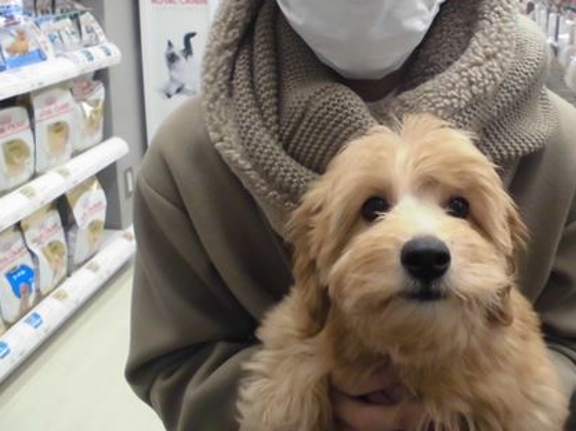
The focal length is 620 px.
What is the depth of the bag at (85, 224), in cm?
234.2
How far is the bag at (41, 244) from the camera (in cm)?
209.2
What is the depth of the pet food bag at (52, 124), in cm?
208.1
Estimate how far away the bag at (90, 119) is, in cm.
228.0
